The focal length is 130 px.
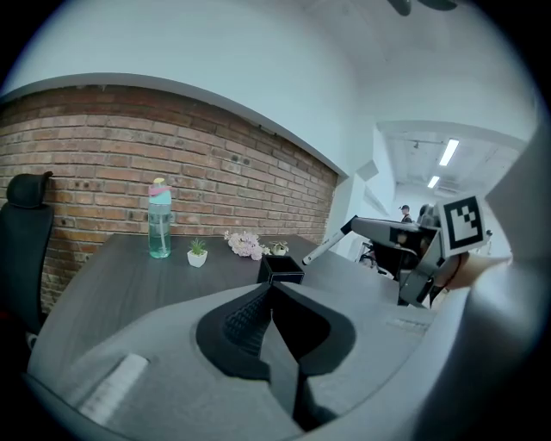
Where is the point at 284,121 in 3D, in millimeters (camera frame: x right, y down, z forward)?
(57, -544, 628)

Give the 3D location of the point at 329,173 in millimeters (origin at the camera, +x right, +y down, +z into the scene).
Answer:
(556, -460, 1220)

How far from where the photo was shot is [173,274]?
0.32 meters

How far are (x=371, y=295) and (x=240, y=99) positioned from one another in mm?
1005

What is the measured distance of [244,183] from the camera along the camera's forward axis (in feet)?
2.41

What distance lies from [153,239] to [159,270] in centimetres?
11.7

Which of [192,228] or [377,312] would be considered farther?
[192,228]

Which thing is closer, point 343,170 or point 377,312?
point 377,312

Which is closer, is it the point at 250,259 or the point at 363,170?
the point at 250,259

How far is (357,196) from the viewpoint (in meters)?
1.33

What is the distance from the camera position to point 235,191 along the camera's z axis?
713 millimetres

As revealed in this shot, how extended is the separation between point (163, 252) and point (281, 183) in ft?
2.55

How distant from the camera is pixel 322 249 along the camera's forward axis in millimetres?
227

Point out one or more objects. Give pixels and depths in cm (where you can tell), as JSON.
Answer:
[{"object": "holder", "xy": [280, 271]}, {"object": "marker", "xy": [326, 245], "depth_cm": 22.3}]

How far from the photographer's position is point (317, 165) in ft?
3.54

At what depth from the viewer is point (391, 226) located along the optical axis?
0.456ft

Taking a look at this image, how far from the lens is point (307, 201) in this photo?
1.11 metres

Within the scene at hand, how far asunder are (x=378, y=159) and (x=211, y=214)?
174.4cm
